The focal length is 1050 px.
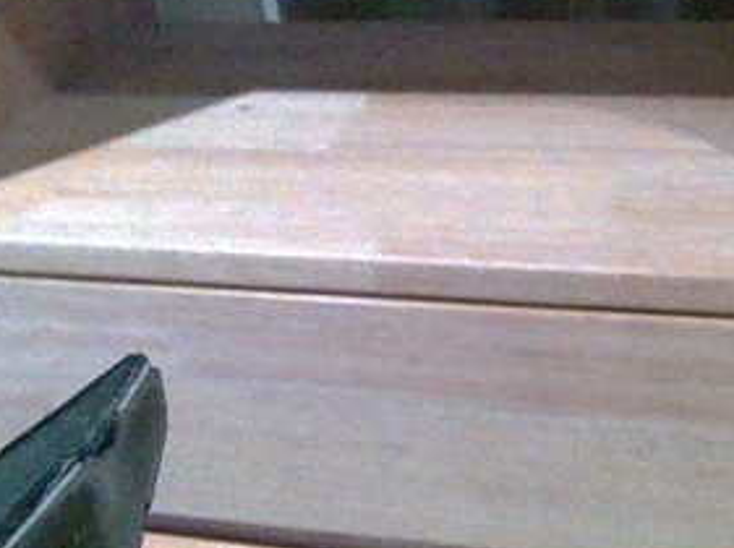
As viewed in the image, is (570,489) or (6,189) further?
(6,189)

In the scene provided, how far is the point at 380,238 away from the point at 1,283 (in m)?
0.178

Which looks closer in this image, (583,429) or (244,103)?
(583,429)

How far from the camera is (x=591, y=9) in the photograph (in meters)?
0.753

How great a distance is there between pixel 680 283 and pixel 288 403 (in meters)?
0.182

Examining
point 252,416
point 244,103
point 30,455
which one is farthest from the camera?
point 244,103

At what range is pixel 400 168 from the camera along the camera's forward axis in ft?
1.610

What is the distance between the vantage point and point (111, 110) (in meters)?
0.605

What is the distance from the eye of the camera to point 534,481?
0.452 metres

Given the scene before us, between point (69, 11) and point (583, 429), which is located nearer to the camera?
point (583, 429)

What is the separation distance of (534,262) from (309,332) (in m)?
0.103

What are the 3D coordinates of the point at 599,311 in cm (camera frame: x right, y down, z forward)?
(9.1, 1.5, 40.1)

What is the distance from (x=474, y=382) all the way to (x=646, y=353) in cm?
7.3

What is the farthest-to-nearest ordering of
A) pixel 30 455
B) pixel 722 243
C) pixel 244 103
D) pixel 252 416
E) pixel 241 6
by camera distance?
pixel 241 6 → pixel 244 103 → pixel 252 416 → pixel 722 243 → pixel 30 455

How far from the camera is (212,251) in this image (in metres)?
0.444

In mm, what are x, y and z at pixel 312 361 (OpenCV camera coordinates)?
(-22, 37, 455)

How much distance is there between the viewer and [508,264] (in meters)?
0.403

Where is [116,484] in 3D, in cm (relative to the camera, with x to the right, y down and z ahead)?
(-2.1, 1.8, 9.4)

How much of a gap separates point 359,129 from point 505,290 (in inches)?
6.50

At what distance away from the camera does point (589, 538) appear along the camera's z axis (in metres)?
0.461

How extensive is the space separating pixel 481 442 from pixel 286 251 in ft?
0.381

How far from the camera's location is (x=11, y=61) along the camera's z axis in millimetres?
592

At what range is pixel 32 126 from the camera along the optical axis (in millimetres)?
592
